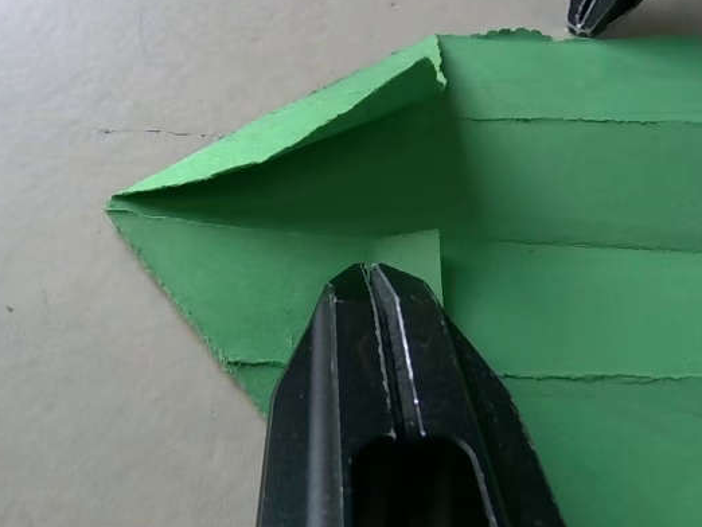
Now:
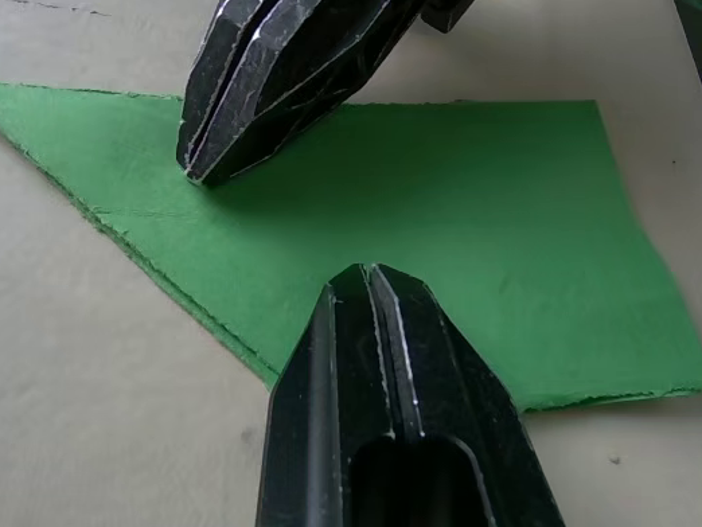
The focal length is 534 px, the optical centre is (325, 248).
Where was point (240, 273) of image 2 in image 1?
hidden
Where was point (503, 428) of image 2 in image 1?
on the gripper
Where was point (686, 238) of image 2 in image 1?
out of view
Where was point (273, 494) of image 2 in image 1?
on the gripper
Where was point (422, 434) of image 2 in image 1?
on the gripper
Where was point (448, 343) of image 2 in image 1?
on the gripper
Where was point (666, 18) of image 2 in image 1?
out of view
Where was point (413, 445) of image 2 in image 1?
on the gripper
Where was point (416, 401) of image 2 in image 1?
on the gripper
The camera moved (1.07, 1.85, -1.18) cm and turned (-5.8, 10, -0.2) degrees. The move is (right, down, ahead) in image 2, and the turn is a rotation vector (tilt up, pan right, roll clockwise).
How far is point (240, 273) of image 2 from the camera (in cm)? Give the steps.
Match in image 1: hidden, so can't triangulate
Estimated depth ≈ 9.8 cm
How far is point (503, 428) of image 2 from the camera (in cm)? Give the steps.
Match in image 1: it moves with the camera, so can't triangulate
Estimated depth ≈ 6.1 cm
